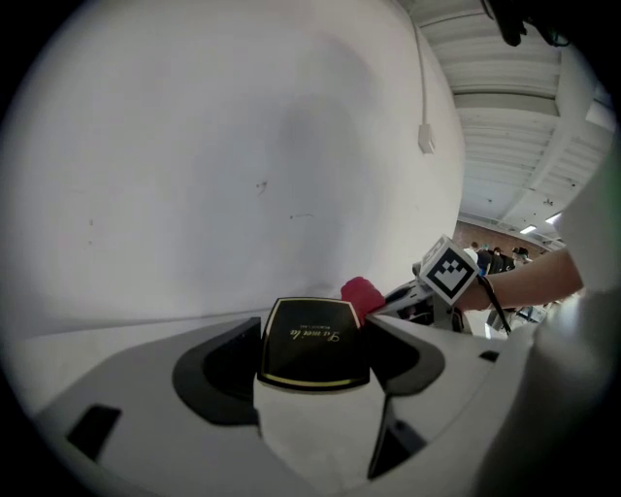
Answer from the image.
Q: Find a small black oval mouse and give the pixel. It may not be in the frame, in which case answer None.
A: None
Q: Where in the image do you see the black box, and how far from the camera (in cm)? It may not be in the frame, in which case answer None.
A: (x=312, y=335), 9 cm
